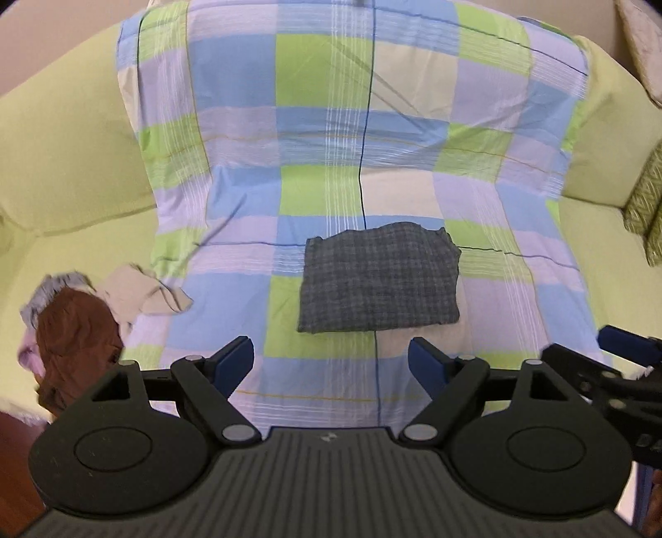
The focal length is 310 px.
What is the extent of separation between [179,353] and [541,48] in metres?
0.913

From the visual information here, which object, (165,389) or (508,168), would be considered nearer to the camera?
(165,389)

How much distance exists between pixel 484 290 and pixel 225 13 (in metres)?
0.685

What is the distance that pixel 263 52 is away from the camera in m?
0.437

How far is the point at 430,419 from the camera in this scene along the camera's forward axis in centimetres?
6.6

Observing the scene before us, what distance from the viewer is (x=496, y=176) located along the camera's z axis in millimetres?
666

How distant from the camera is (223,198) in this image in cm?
62.5

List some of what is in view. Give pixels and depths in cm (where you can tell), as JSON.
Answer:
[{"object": "folded grey checked garment", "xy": [379, 279], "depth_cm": 49.5}, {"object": "green sofa", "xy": [70, 166]}, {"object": "plaid sheet", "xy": [248, 198], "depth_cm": 63.6}]

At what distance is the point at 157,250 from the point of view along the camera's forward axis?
1.804 feet

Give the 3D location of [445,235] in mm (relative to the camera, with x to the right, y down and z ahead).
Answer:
(216, -64, 561)

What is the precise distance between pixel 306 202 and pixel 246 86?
270 millimetres

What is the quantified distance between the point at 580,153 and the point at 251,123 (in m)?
0.834

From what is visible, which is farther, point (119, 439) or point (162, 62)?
point (162, 62)

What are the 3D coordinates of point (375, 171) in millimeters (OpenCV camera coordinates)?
(97, -216, 664)

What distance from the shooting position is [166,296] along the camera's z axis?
0.482m

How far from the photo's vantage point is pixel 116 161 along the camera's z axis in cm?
55.9

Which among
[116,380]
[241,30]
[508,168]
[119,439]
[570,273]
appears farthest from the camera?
[508,168]

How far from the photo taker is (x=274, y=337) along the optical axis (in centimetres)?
46.7
